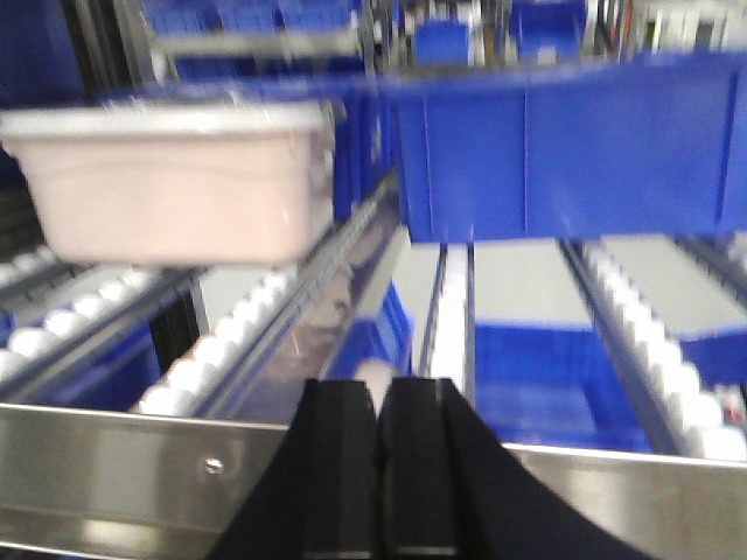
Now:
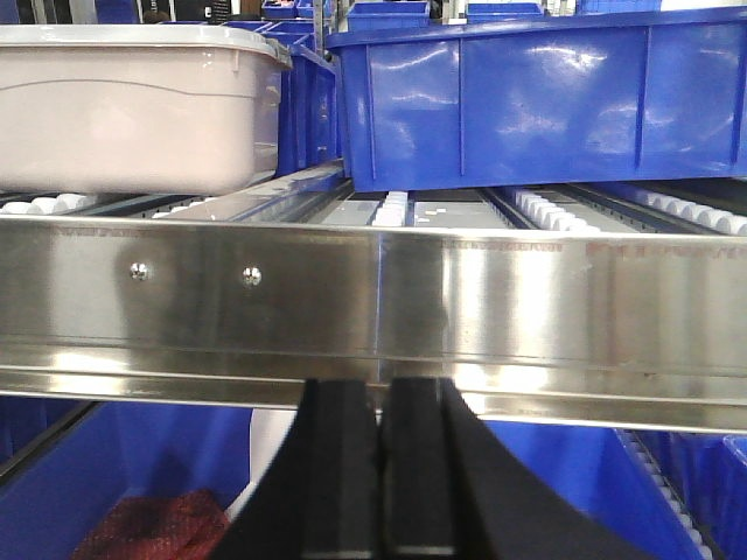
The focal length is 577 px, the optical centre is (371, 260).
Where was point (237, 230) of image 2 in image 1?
hidden
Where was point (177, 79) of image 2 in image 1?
[234, 165]
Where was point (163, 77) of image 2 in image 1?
[220, 164]
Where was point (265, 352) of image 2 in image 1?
hidden
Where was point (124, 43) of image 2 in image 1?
[180, 134]
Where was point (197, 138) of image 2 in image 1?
[255, 217]
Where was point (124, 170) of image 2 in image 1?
[186, 248]
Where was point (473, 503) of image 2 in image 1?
on the gripper
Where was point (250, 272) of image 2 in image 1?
hidden
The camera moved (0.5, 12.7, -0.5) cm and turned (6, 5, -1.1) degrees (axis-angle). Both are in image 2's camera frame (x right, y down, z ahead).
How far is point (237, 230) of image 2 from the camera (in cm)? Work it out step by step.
Match in image 1: hidden, so can't triangulate
Depth by eye ≈ 27.7 cm
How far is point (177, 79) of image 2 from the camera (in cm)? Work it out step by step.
Match in image 1: (234, 165)
Lens distortion: small
Without the rotation = (234, 165) rotated by (-6, -5, 1.1) degrees = (183, 222)
Parallax in y = 222 - 79 = 143 px
Pixels from centre = 222 - 260 = -38 px
Depth = (focal length × move down - pixels from centre × move ahead) / parallax = (577 × 12.7 - (-38) × (-0.5)) / 143 = (7327.9 - 19) / 143 = 7308.9 / 143 = 51.1 cm
